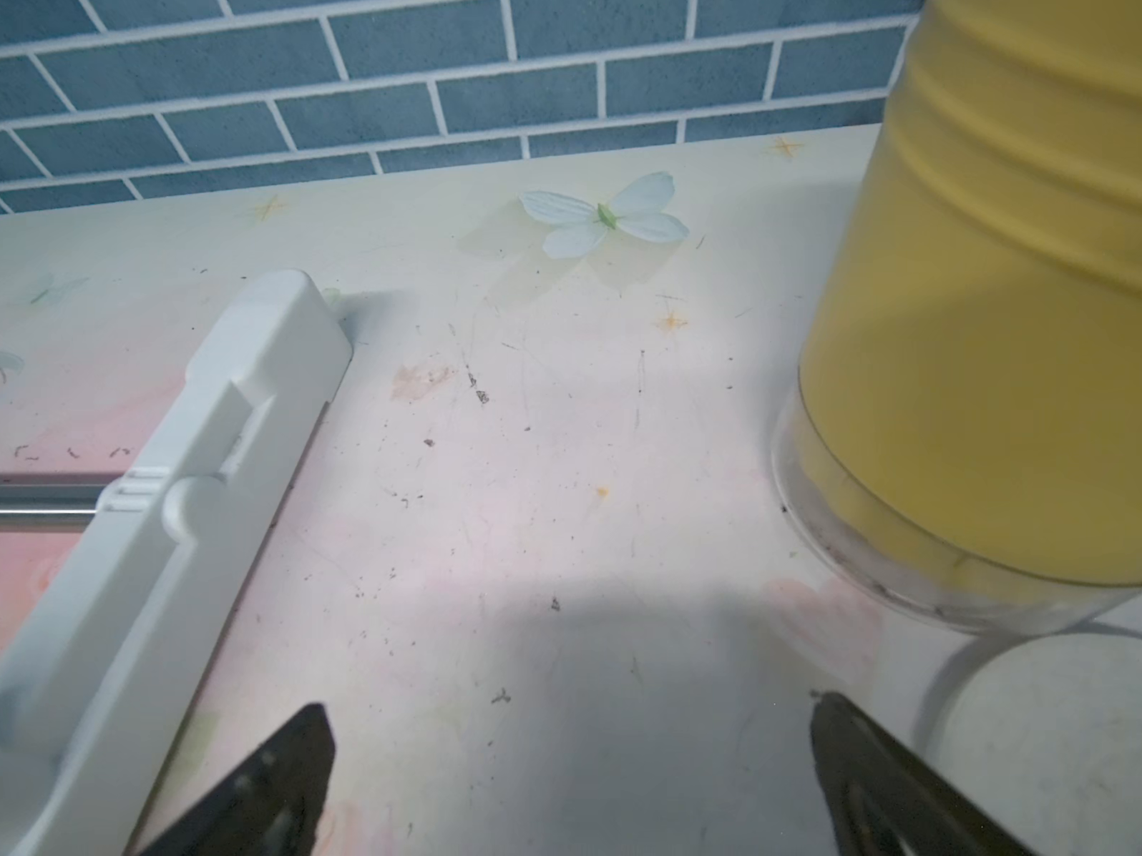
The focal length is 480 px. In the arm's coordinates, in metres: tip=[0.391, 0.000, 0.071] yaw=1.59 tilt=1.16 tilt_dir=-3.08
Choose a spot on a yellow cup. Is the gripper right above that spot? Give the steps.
Yellow cup: pixel (1007, 440)
Going straight down, the gripper lands at: (579, 766)
Offset right in the image ≈ 0.091 m
Offset up in the image ≈ 0.041 m
Image right, in the arm's axes = (cos(yaw), sin(yaw)) = (cos(1.59), sin(1.59)) = (-0.019, 1.000)
Image up, in the arm's axes = (-sin(yaw), cos(yaw)) = (-1.000, -0.019)
Move = offset right · image right + offset up · image up = 0.091 · (-0.019, 1.000) + 0.041 · (-1.000, -0.019) = (-0.043, 0.090) m
Target = tip + move = (0.391, 0.000) + (-0.043, 0.090) = (0.348, 0.090) m
Distance to move = √((-0.043)² + 0.090²) = 0.100 m
Lined up (within 0.02 m)? 0.100 ≥ 0.02, so no
